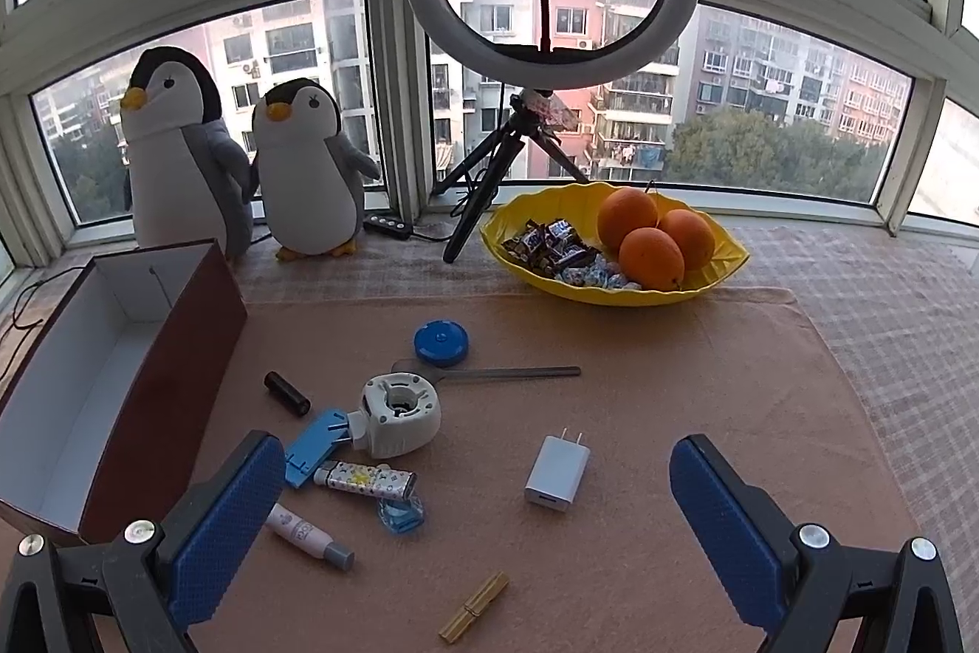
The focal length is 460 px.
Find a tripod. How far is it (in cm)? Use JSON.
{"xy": [504, 145], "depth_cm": 48.0}
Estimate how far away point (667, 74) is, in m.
0.543
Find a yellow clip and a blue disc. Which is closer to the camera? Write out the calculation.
Yellow clip: pixel (492, 589), depth ≈ 25.1 cm
Blue disc: pixel (443, 345), depth ≈ 41.1 cm
Depths: 25.1 < 41.1
Closer: yellow clip
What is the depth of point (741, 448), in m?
0.327
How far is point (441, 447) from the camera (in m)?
0.346
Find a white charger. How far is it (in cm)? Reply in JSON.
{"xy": [554, 481], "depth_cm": 29.8}
